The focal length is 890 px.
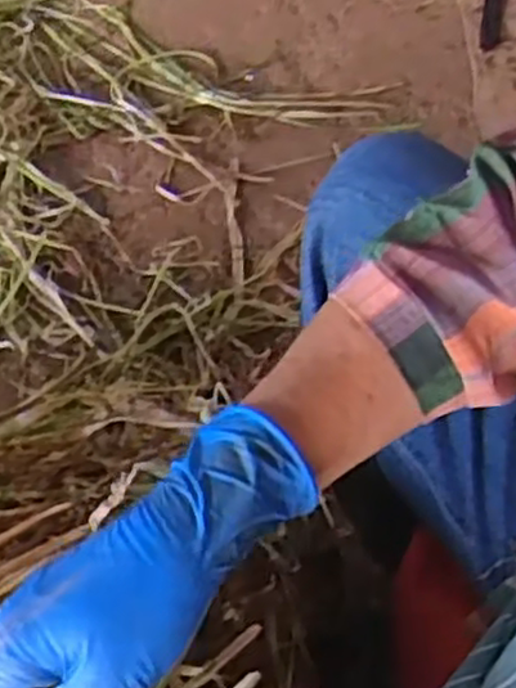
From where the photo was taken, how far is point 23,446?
67.1cm

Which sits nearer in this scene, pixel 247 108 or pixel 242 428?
pixel 242 428

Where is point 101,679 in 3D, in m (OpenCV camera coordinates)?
(-0.054, 0.116, 0.304)

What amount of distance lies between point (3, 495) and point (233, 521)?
293 mm

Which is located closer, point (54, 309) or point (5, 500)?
point (5, 500)

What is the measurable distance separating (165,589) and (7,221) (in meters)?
0.832

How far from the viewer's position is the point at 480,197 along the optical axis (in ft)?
1.213

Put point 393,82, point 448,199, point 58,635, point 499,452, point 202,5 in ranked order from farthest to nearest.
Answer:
point 202,5
point 393,82
point 499,452
point 448,199
point 58,635

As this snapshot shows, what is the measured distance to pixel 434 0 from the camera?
122.6 centimetres

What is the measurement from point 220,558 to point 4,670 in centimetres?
8.4

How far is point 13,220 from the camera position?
1.062 metres

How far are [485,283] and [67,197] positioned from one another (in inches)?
31.65

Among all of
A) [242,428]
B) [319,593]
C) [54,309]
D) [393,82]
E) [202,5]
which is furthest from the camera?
[202,5]

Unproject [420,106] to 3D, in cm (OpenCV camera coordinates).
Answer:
(20.3, -29.9, 112.7)

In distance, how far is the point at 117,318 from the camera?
0.980 metres

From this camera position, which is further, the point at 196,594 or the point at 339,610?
the point at 339,610

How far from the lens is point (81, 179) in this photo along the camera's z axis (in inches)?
43.42

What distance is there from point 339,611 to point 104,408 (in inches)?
9.89

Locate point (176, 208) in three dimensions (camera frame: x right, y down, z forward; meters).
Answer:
(-0.097, -0.161, 1.065)

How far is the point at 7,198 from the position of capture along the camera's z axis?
3.536ft

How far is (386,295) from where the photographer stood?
36.4cm

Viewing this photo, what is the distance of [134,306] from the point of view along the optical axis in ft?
3.294

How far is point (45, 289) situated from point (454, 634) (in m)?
0.615
